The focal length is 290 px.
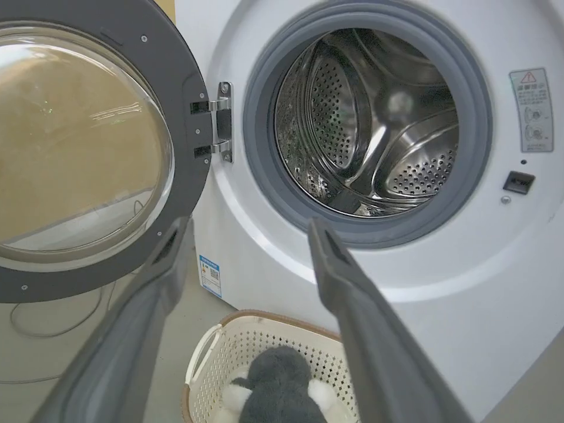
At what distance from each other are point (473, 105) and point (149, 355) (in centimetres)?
36.9

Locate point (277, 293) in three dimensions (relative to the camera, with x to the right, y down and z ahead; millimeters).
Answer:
(-11, 167, 589)

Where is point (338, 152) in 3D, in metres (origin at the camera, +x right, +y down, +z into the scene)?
(0.157, -0.166, 0.831)

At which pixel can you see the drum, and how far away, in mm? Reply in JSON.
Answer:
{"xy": [369, 123], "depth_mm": 749}

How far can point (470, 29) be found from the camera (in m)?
0.29

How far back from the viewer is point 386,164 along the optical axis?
774 millimetres

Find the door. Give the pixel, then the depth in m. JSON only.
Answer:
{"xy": [29, 147], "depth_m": 0.299}

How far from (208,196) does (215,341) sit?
0.28 meters

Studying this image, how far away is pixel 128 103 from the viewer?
1.147 ft

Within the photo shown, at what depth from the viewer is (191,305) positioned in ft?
2.44

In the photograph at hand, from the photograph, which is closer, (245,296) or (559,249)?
(559,249)

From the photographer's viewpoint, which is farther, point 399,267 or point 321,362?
point 321,362

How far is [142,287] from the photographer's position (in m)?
0.07

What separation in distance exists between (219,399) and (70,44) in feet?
1.98

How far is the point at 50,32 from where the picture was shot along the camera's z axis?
280 millimetres

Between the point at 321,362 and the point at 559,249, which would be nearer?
the point at 559,249

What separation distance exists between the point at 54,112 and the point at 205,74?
243mm

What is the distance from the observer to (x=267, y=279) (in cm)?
59.0

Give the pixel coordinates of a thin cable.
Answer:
[47, 335]

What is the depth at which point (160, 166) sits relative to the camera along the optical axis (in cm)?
40.7
